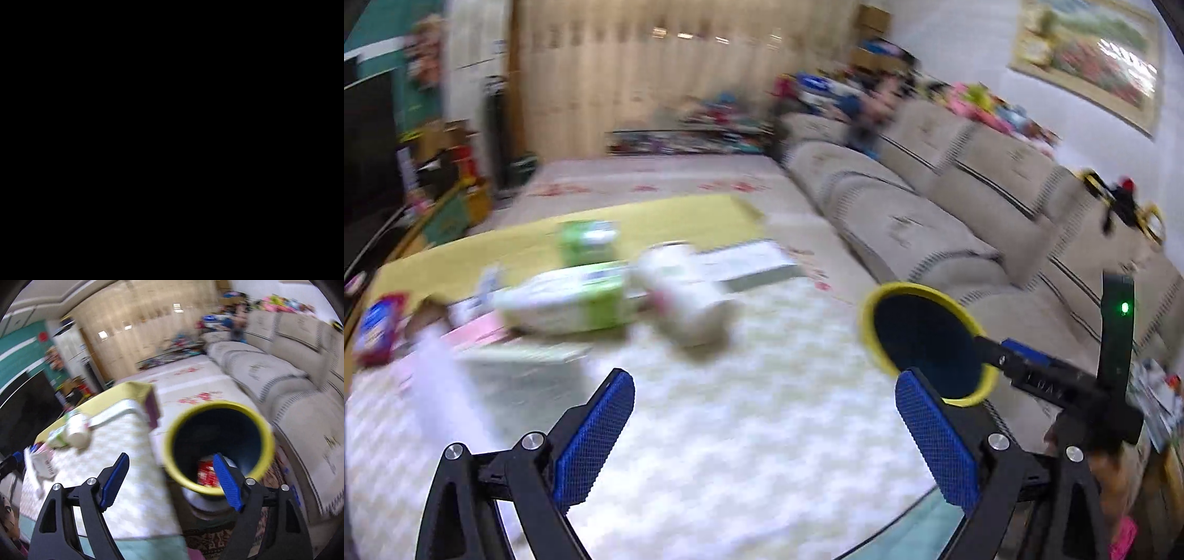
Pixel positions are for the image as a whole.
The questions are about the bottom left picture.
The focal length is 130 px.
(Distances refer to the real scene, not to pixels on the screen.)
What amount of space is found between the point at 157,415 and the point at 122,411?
33.8 centimetres

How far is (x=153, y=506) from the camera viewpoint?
0.537 feet

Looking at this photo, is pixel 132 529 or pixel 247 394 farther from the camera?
pixel 247 394

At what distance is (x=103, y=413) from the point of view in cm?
35.8

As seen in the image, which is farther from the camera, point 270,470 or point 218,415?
point 270,470

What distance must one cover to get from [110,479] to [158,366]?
94.55 inches

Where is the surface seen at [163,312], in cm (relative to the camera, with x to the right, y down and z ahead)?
(-13.8, -209.8, 193.2)

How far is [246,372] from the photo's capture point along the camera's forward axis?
0.863 meters

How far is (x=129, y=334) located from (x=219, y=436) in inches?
108.34

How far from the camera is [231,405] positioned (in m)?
0.301

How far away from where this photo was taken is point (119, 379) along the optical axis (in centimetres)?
271.1

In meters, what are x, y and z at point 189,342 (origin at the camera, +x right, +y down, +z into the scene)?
(0.362, -1.497, 2.208)

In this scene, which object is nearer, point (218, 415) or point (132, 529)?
point (132, 529)

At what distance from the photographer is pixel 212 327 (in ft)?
5.310

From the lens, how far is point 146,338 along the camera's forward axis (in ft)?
7.636

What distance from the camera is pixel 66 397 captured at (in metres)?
1.648

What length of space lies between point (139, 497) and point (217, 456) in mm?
128

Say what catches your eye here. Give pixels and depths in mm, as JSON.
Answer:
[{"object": "red wrapper", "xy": [204, 473], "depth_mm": 405}]
